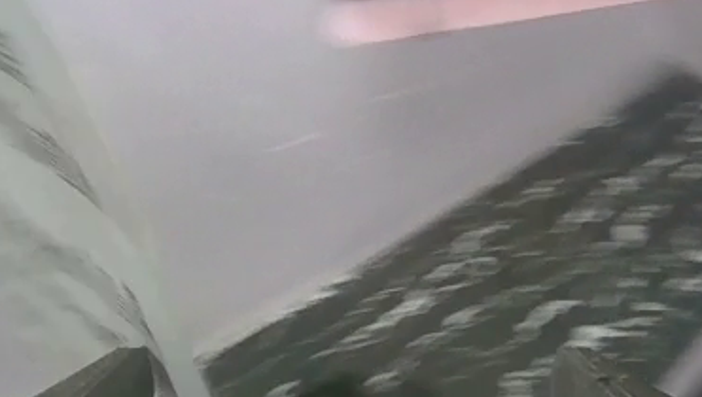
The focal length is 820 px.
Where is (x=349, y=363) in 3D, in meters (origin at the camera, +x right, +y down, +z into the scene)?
(-0.002, 0.166, 0.810)

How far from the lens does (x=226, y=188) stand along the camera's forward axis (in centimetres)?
87.8

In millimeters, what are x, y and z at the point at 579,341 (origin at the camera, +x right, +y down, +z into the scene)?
(208, 130, 734)

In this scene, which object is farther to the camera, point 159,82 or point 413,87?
point 413,87

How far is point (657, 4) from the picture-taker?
100.1cm

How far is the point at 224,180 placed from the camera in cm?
87.4

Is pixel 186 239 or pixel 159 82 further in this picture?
pixel 186 239

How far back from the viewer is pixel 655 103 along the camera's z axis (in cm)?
96.5

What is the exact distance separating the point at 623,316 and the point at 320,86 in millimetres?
383

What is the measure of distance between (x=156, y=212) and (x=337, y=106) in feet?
0.728

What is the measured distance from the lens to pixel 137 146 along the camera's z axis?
0.820m

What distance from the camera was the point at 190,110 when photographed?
2.713ft

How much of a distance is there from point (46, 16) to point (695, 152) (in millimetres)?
661

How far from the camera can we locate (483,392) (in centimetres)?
72.5

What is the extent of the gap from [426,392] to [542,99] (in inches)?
16.47

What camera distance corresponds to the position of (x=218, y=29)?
803mm

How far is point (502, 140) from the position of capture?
3.268 ft

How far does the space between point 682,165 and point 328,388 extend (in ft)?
1.438

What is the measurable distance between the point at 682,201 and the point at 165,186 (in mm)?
526

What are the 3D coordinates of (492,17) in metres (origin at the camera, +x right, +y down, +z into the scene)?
(0.055, -0.069, 0.322)
